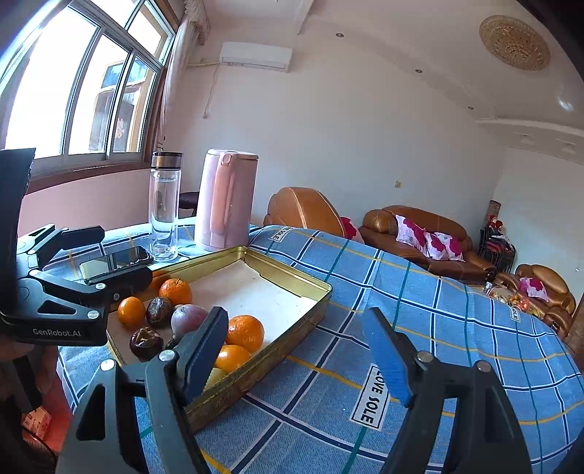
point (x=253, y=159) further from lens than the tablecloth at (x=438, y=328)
Yes.
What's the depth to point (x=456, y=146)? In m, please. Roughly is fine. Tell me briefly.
From the viewpoint of this photo, point (x=456, y=146) is 2.57 metres away.
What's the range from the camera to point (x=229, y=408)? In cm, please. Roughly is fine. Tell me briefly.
The distance from the camera to point (x=229, y=408) is 17 centimetres.
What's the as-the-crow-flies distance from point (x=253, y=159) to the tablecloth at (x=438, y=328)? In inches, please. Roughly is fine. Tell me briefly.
Point (x=253, y=159) and the tablecloth at (x=438, y=328) sit about 20 inches from each other.
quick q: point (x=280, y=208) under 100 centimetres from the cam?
No.
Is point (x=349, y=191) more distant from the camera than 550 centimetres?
No.
